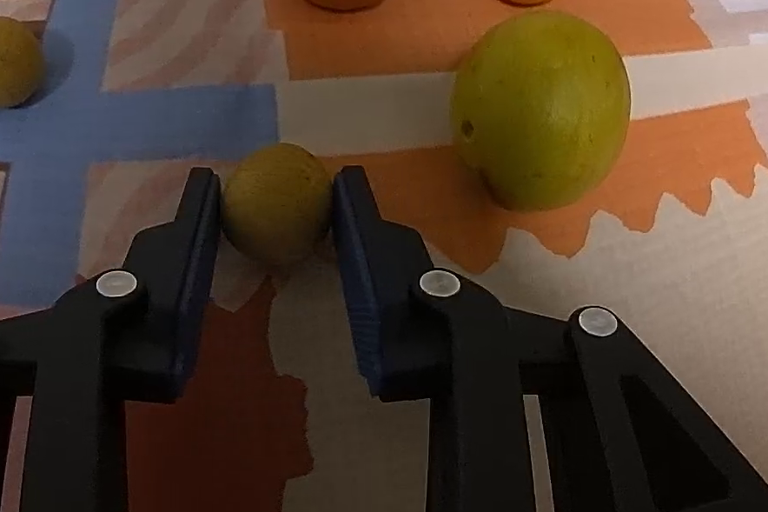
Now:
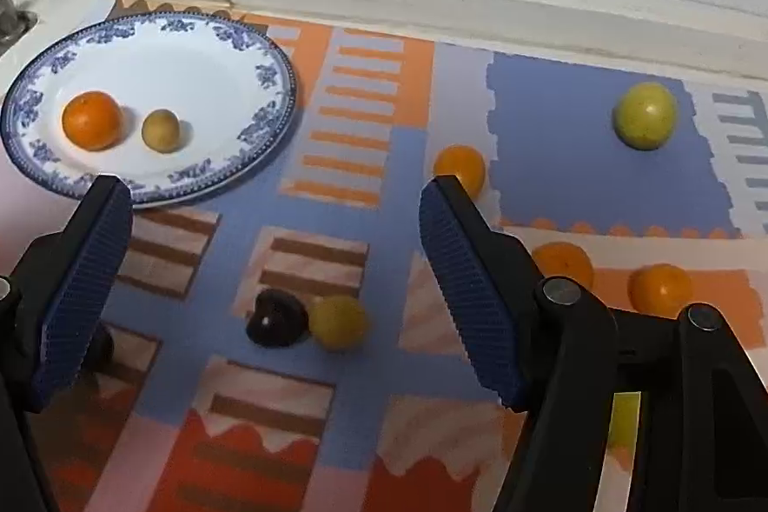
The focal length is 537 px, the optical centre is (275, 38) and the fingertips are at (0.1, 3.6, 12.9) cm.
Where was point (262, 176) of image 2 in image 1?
out of view
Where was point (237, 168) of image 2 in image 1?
out of view
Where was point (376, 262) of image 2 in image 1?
out of view
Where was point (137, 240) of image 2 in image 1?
out of view
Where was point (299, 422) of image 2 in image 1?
out of view
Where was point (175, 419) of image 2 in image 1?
out of view
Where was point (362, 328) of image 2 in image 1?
[41, 64]
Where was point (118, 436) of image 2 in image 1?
out of view
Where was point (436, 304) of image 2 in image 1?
[158, 20]
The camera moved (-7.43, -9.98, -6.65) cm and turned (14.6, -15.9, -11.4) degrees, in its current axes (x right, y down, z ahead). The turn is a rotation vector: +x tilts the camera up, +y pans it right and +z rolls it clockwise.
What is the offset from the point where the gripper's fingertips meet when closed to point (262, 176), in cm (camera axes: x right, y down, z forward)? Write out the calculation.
Same point in image 1: out of view, so can't triangulate
Estimated depth ≈ 32.3 cm
Right of the camera ≈ -0.8 cm
Down from the camera ≈ 8.5 cm
Offset = (right, down, depth) - fingertips = (-0.8, 8.5, 32.3) - (0.1, 3.6, 12.9) = (-0.9, 4.9, 19.4) cm
Between the fingers? no
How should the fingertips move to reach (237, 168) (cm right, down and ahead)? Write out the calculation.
Same point in image 1: out of view, so can't triangulate
Estimated depth ≈ 31.2 cm
Right of the camera ≈ -2.3 cm
Down from the camera ≈ 7.7 cm
Offset = (right, down, depth) - fingertips = (-2.3, 7.7, 31.2) - (0.1, 3.6, 12.9) = (-2.4, 4.1, 18.3) cm
Between the fingers? no
